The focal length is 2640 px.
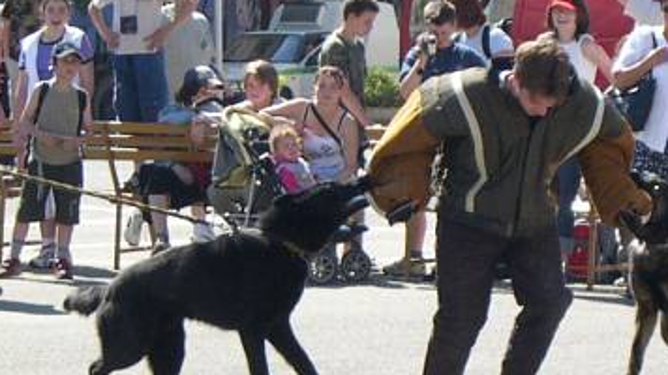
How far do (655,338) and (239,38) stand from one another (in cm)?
2840

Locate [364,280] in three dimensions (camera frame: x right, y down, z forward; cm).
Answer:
(19, 58, 1635)

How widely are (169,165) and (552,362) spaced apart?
507cm

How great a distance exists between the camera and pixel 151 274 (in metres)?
9.98

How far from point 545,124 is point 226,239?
50.4 inches

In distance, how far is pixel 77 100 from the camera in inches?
641

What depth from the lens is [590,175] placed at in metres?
10.3

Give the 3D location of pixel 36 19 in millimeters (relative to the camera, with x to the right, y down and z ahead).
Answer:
(-2186, -1235, 19371)

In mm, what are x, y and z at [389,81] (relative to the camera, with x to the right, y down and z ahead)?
(845, -1618, 40207)

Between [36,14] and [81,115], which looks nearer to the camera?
[81,115]

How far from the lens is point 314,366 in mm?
11248

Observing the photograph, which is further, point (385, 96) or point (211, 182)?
point (385, 96)

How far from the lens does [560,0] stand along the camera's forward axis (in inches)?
658

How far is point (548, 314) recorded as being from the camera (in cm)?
1019

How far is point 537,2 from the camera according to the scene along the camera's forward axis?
27155 millimetres

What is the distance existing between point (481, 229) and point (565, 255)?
19.4ft

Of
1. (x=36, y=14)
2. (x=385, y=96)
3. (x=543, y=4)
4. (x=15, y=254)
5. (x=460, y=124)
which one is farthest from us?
(x=385, y=96)

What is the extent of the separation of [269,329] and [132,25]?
8.33 m

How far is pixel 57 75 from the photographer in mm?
16312

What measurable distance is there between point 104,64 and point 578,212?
8.95 meters

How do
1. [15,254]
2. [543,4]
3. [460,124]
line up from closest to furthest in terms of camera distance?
1. [460,124]
2. [15,254]
3. [543,4]

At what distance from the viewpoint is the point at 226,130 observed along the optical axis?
52.0ft

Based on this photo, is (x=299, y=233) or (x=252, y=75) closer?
(x=299, y=233)
